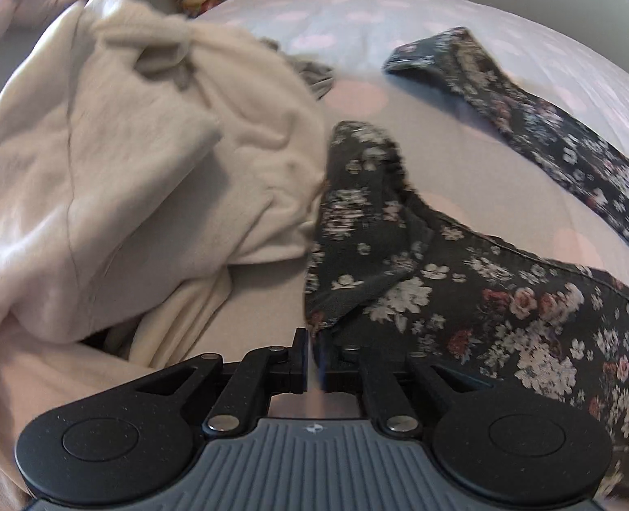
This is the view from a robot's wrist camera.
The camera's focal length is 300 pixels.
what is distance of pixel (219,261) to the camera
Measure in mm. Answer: 163 millimetres
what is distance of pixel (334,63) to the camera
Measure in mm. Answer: 337 millimetres
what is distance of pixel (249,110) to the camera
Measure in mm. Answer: 200 millimetres
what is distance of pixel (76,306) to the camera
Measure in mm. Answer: 109 millimetres
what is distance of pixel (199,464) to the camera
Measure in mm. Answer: 44 millimetres
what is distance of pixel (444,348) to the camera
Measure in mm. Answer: 151 millimetres
